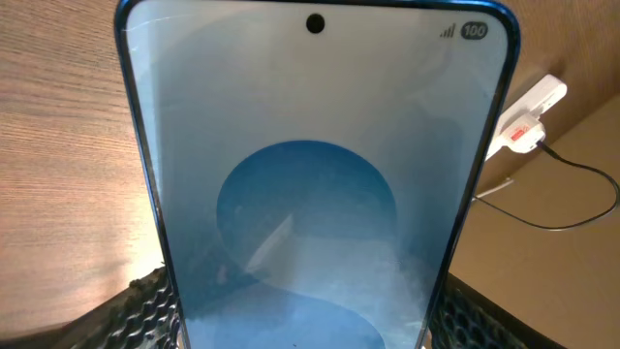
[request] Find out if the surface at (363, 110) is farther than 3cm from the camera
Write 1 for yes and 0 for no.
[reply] 1
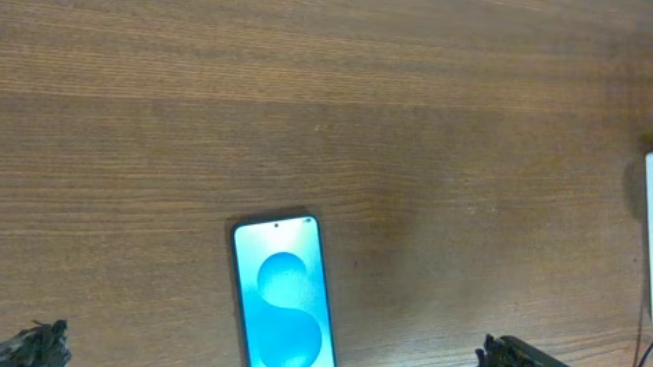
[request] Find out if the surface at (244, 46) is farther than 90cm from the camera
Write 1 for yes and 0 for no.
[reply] 0
